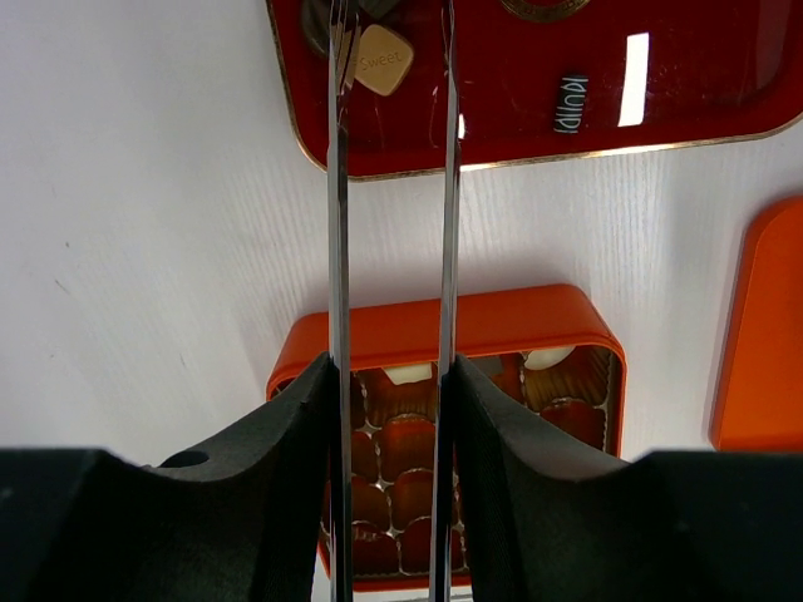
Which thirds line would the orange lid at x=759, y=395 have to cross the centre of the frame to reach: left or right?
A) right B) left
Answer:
B)
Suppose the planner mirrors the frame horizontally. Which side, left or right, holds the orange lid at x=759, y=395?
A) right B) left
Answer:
B)
